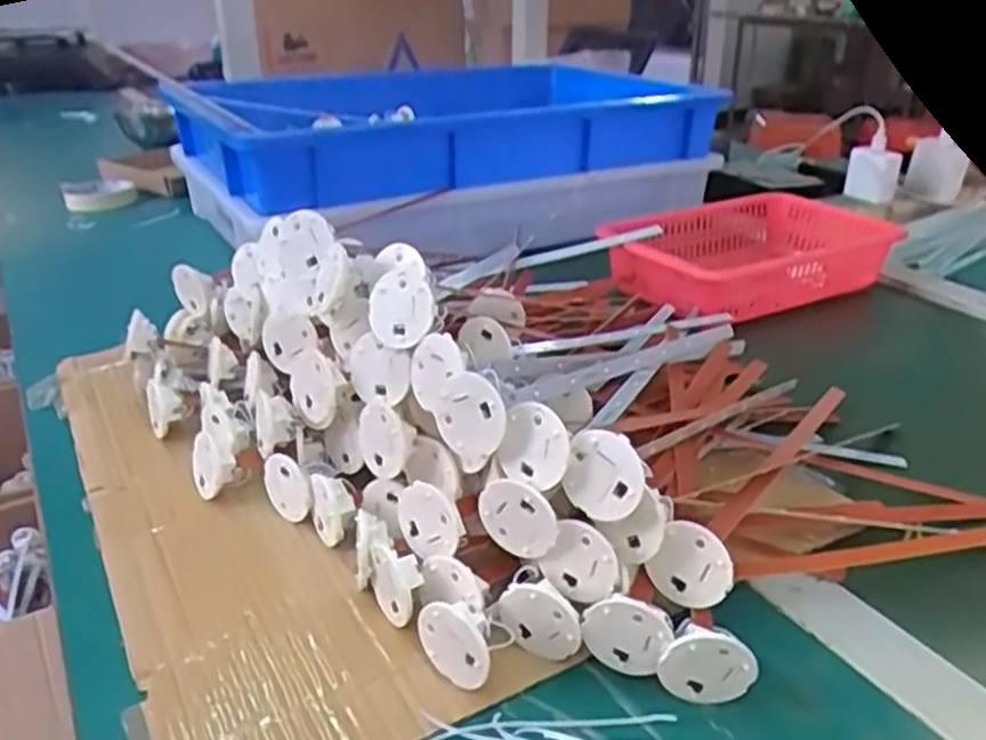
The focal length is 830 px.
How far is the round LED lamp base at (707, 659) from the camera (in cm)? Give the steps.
Endpoints: (655, 669), (759, 669)
Physical size ≈ 4.2 cm
Apparent size = 759 - 655 = 104 px
Distance from the camera = focal length × physical size / apparent size = 830 × 4.2 / 104 = 33.5 cm
